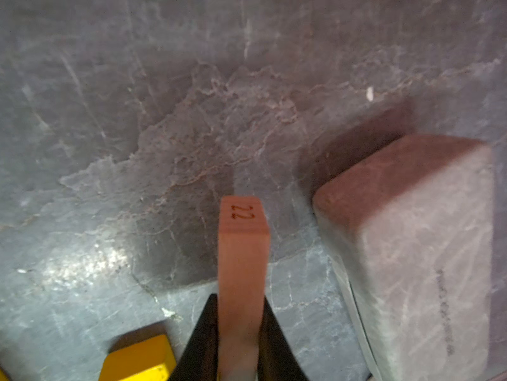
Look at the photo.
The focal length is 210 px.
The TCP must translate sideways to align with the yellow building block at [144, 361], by 0.04 meters left.
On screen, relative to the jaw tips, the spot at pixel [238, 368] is lower.
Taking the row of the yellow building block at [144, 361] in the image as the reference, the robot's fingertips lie above it.
